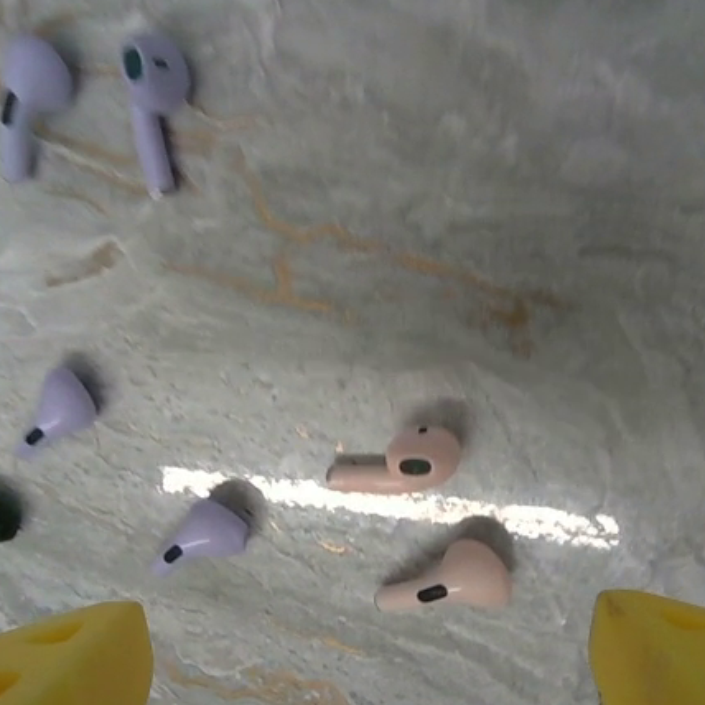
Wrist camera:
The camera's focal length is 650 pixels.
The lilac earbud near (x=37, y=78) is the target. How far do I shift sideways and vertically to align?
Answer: 71mm to the left; 73mm up
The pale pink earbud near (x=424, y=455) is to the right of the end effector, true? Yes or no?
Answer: yes
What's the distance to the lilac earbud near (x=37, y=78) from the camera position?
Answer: approx. 137mm
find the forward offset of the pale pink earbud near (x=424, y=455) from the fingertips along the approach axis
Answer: approx. 41mm
